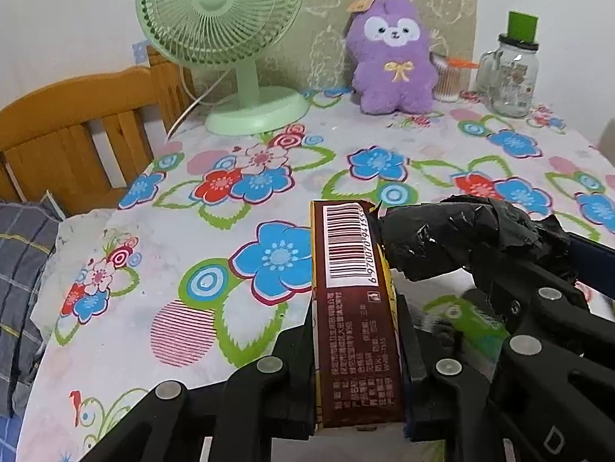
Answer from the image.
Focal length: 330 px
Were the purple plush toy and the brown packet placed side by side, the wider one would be the purple plush toy.
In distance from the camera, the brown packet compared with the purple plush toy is closer.
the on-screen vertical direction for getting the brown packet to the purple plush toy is up
